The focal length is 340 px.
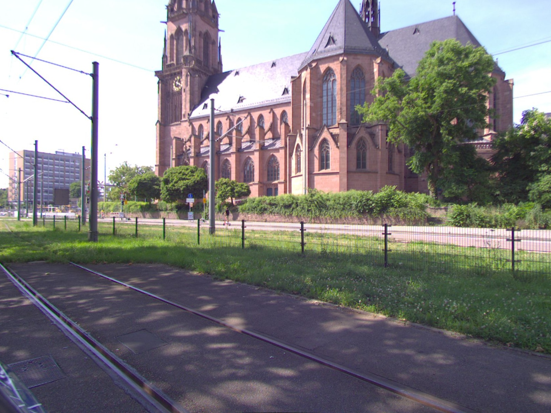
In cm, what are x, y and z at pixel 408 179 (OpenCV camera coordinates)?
(1856, -368, 4780)

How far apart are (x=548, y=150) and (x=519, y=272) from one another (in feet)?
90.1

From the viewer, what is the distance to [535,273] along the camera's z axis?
6.86m

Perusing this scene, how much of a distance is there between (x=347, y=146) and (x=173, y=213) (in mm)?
28831

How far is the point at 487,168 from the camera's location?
34.0 meters

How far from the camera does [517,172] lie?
107 ft

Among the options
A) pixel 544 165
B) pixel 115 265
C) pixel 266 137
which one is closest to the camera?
pixel 115 265

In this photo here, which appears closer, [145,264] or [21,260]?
[145,264]

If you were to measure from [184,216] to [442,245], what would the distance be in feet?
139

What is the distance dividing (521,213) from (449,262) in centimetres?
2291

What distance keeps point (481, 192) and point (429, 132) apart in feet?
23.8

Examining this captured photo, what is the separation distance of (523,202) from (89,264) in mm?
33920

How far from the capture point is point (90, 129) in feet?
47.5

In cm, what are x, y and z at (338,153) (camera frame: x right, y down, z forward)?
(769, -626, 4163)

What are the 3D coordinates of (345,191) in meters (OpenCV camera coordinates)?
(8.33, -1.75, 40.96)

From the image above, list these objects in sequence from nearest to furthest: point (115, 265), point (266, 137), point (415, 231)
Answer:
1. point (115, 265)
2. point (415, 231)
3. point (266, 137)

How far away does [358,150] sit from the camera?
41862 millimetres

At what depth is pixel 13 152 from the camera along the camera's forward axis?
2880 cm

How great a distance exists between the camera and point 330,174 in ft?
138

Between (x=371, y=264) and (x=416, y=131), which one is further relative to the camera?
(x=416, y=131)

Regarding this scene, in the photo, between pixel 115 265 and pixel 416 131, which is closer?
pixel 115 265

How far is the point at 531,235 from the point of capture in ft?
69.1

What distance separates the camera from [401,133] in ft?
118
